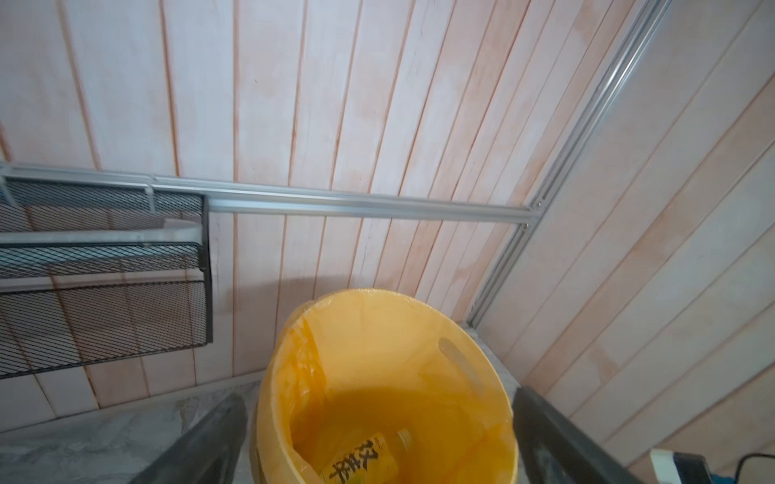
Is the bottle found on the right side of the jaws from the camera's view? Reply YES or NO.
=> NO.
How much approach distance remains between the fingertips and the bottle in mm?
=> Approx. 165 mm.
Please tell me if, in the camera image, the end effector must shift up or down to be aimed at the bottle.
=> Down.
